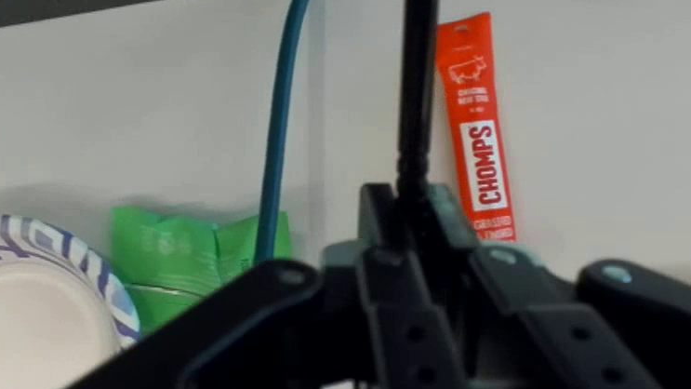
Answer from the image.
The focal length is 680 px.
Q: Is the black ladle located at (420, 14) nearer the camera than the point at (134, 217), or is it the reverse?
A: The black ladle located at (420, 14)
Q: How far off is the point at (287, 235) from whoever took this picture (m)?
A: 0.349 m
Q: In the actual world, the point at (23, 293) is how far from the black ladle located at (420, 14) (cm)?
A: 30.2 cm
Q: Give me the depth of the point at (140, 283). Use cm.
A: 35.3 cm
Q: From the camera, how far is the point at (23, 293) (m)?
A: 0.358 m
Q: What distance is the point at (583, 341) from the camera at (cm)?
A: 10.1 cm
